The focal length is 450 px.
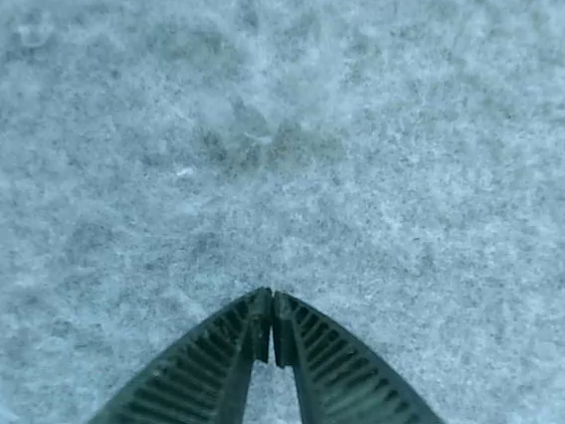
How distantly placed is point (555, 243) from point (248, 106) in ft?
0.348

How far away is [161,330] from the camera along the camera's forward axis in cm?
13.5

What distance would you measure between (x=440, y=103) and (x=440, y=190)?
1.14 inches

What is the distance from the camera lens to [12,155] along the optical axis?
0.145 meters

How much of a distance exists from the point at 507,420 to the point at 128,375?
112mm

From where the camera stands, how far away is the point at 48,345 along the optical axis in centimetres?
13.6

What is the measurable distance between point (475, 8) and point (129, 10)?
11.5 centimetres

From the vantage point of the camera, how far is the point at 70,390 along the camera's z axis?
133mm

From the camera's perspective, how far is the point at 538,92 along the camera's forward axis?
14.4 cm

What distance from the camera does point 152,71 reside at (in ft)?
0.488

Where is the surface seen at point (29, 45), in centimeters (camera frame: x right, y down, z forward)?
(-8.2, -5.4, 15.2)

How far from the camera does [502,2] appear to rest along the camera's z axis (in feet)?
0.490

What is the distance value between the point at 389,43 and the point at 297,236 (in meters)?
0.071

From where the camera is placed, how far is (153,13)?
0.152 meters

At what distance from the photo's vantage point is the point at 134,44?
5.92 inches

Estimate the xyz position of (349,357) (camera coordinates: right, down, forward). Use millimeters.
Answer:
(15, 32, 98)

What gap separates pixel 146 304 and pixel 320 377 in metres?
0.066

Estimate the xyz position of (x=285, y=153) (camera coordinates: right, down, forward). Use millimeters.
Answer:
(1, -19, 143)
